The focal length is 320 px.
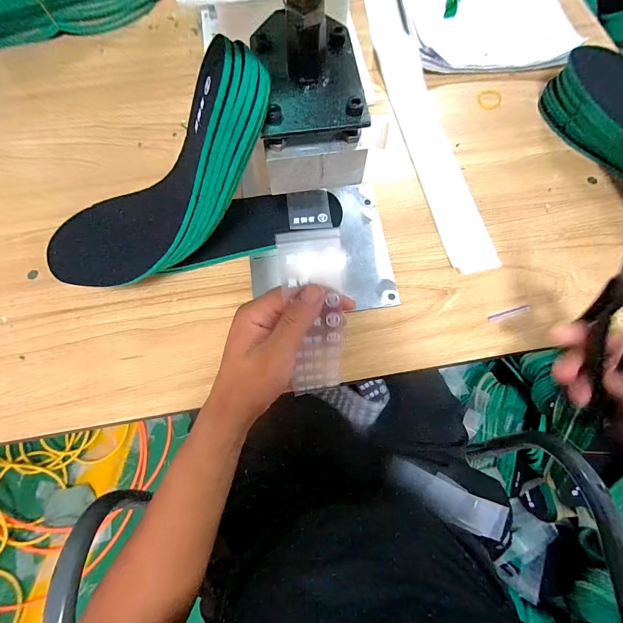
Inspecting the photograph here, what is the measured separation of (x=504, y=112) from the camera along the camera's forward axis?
39.1cm

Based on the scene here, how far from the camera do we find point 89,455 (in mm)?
1000

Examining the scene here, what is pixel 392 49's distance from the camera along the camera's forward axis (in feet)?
1.346

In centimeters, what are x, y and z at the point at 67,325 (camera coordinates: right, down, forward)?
(-23.9, 1.4, 30.9)

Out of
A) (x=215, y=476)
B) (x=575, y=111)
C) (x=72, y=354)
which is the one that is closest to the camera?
(x=215, y=476)

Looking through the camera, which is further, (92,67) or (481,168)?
(92,67)

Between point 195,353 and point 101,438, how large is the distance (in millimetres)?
978

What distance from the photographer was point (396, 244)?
33.4cm

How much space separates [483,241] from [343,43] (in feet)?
0.739

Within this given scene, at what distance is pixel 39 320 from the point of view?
1.022 ft

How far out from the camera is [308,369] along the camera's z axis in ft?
0.867

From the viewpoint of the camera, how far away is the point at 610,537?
0.324 metres

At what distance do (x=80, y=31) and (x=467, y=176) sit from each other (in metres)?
0.550

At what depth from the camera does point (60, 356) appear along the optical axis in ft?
0.981

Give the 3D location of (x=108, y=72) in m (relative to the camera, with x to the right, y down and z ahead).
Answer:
(-0.266, -0.314, 0.414)

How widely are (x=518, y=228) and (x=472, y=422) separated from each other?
684 millimetres

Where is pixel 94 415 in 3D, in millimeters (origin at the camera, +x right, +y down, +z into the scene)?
(-195, 93, 282)

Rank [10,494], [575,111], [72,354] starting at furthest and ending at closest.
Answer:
[10,494] → [575,111] → [72,354]

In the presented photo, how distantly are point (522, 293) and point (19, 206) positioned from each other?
0.541 m

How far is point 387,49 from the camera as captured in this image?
41.4 centimetres

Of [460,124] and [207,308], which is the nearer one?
[207,308]

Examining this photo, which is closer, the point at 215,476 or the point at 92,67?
the point at 215,476

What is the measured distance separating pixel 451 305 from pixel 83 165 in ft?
1.441
